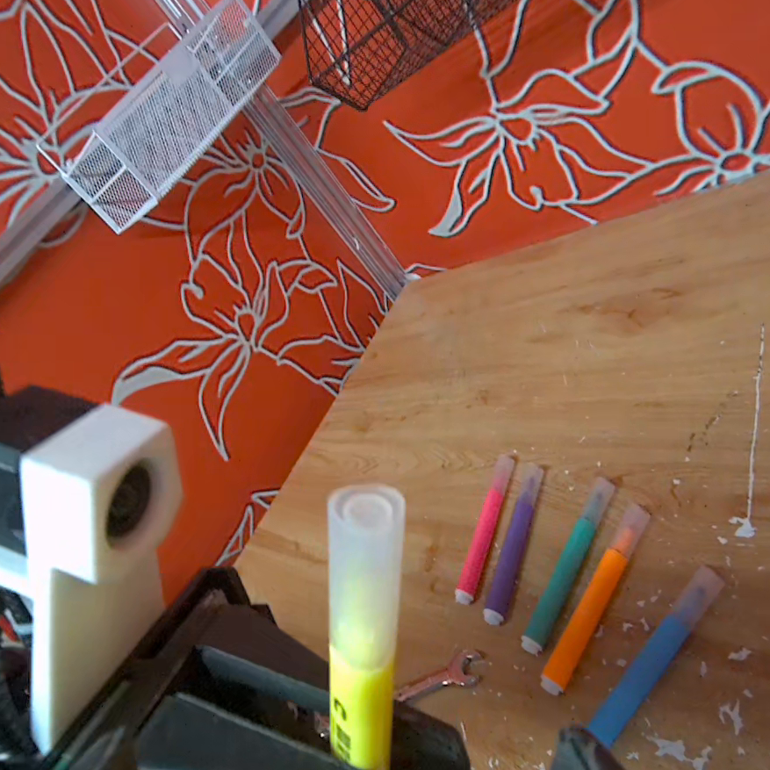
Query: Which way across the photo must the blue pen seen at column 707, row 584 be dragged so that it reaches the pink pen seen at column 507, row 464? Answer right or left.
Options: left | right
Result: left
Query: relative to the camera, is the pink pen seen at column 507, row 464 farther or closer than the yellow pen seen at column 367, row 511?
Options: closer | farther
Result: farther
Query: Using the blue pen seen at column 707, row 584 as the anchor, which vertical direction in the image is the pink pen seen at column 507, row 464? Answer up or down.
Options: down | up
Result: up
Query: To place the blue pen seen at column 707, row 584 at the yellow pen seen at column 367, row 511, which direction across the image would it travel, left or right?
Options: left | right
Result: left
Query: For grasp planning: is the width of the yellow pen seen at column 367, row 511 less than 1 in?
Options: Yes | No
Result: Yes
Query: The yellow pen seen at column 367, row 511 is staying where it is; to get the blue pen seen at column 707, row 584 there, must it go farther from the camera or closer to it?
Options: closer | farther
Result: closer
